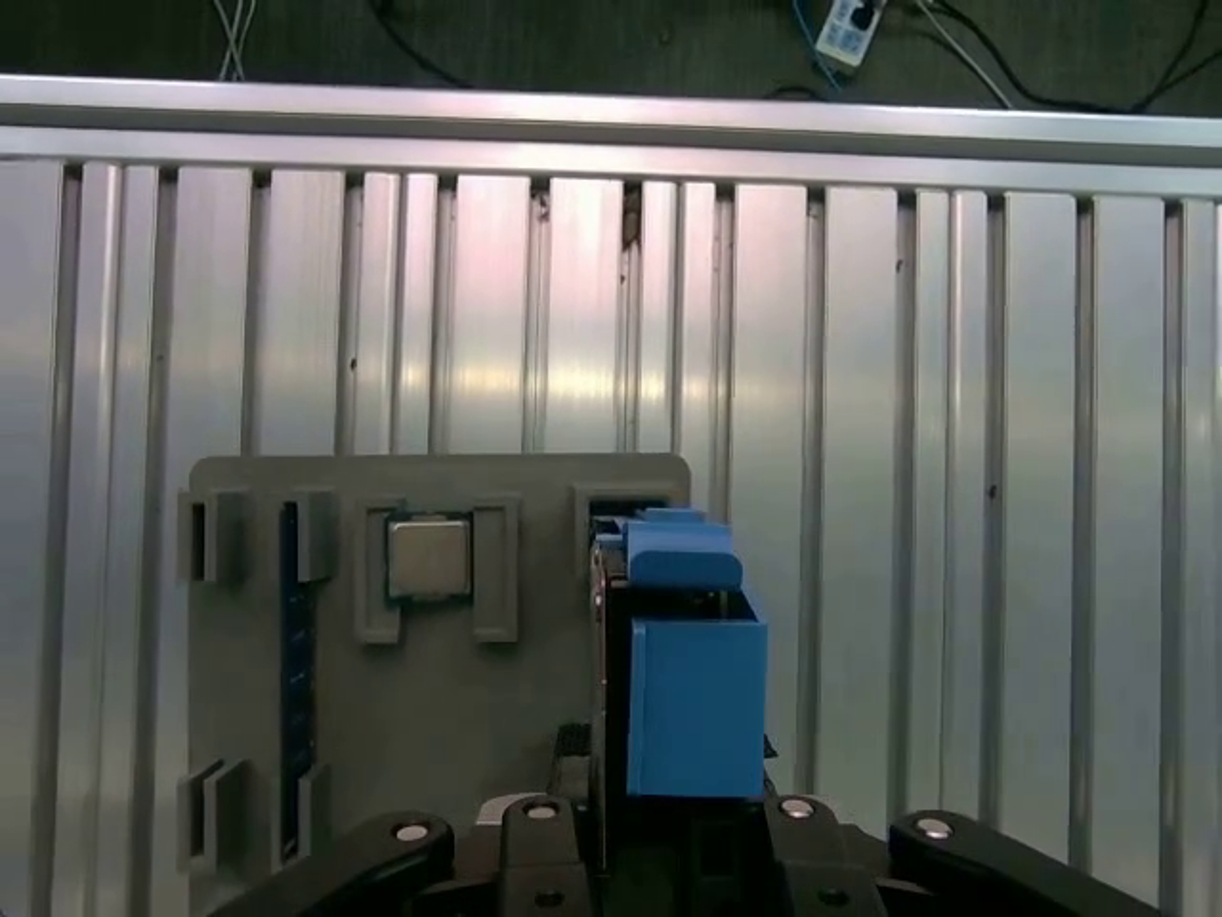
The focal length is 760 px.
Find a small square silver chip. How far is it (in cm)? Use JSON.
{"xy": [430, 558], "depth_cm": 30.3}
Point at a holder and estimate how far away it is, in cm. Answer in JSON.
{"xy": [249, 767], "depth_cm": 30.7}
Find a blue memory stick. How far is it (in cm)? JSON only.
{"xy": [293, 650], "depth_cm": 29.3}
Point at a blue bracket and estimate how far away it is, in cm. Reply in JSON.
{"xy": [692, 698], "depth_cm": 11.3}
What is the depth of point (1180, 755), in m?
0.326
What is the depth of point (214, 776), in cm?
29.0
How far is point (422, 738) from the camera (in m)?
0.310
